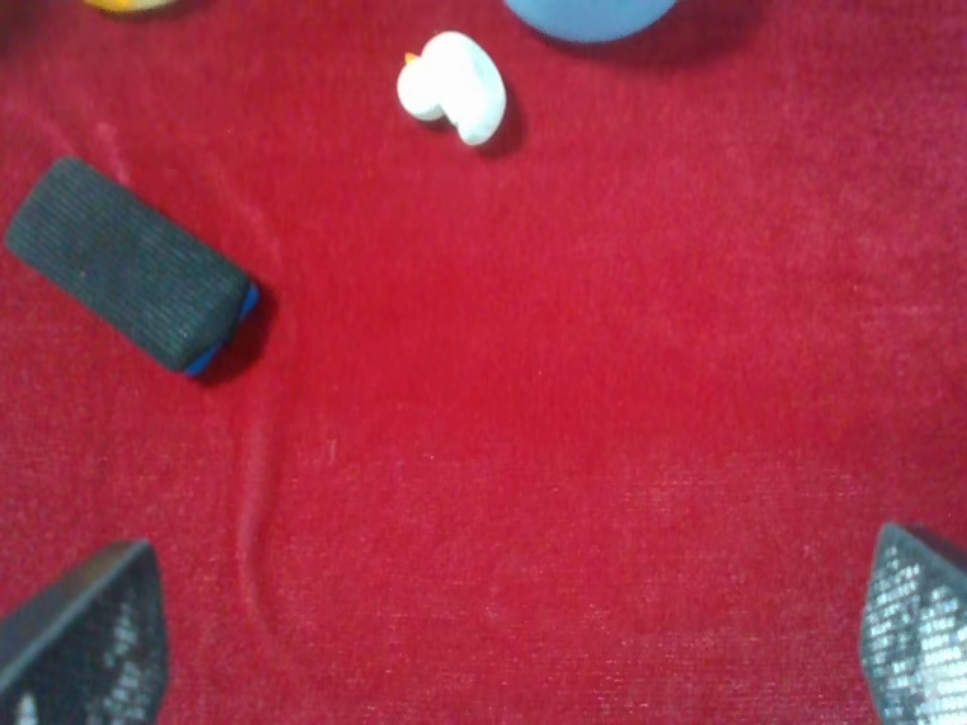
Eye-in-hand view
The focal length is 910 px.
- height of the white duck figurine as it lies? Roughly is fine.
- about 36 mm
